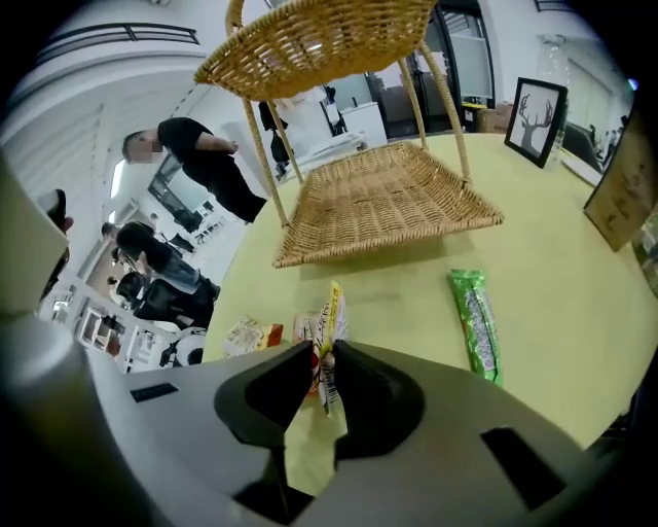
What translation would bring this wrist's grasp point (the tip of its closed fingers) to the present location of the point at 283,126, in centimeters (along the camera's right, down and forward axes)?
(-69.6, -229.4, 186.5)

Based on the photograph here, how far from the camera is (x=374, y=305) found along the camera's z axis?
0.171 metres

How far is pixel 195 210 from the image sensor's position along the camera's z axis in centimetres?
368.2

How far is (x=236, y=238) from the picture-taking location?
9.060 ft

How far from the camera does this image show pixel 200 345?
2.685 feet

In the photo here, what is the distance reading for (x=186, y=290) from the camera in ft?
3.705

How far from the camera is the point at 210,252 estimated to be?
303.0 cm

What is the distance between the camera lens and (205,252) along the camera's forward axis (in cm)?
320.4

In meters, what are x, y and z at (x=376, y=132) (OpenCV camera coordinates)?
(0.797, -2.118, 1.979)

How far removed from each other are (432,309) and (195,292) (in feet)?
5.764

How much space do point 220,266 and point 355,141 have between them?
2774 mm

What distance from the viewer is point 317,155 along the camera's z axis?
1.769m

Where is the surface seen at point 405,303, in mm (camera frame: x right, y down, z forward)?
(87, 42, 159)

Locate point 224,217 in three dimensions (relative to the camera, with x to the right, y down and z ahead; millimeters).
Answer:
(-2686, -1244, 3580)

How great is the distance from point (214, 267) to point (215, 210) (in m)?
2.099

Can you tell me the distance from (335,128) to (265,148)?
1.358 metres

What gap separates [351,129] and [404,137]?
1.167 meters

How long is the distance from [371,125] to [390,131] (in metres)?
0.699

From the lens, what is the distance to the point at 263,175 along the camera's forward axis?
2.760 m
